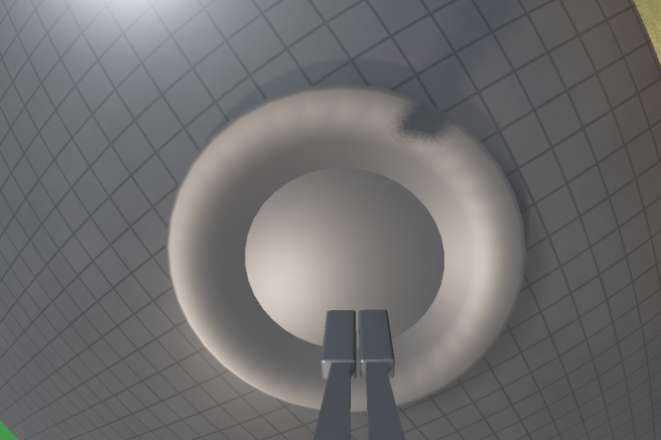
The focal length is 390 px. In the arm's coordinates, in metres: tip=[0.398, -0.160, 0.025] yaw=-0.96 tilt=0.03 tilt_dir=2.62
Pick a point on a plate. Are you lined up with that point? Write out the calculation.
Plate: pixel (345, 240)
Going straight down, the gripper lands at: (360, 225)
Offset right in the image ≈ -0.009 m
Offset up in the image ≈ -0.010 m
Image right, in the arm's axes = (cos(yaw), sin(yaw)) = (cos(-0.96), sin(-0.96)) = (0.574, -0.819)
Image up, in the arm's axes = (-sin(yaw), cos(yaw)) = (0.819, 0.574)
Move = offset right × image right + offset up × image up = -0.009 × (0.574, -0.819) + (-0.010) × (0.819, 0.574) = (-0.013, 0.002) m
Goal = tip + move = (0.398, -0.160) + (-0.013, 0.002) = (0.385, -0.158) m
Length of the move = √((-0.013)² + 0.002²) = 0.013 m
Lined up (within 0.02 m)? 0.013 < 0.02, so yes
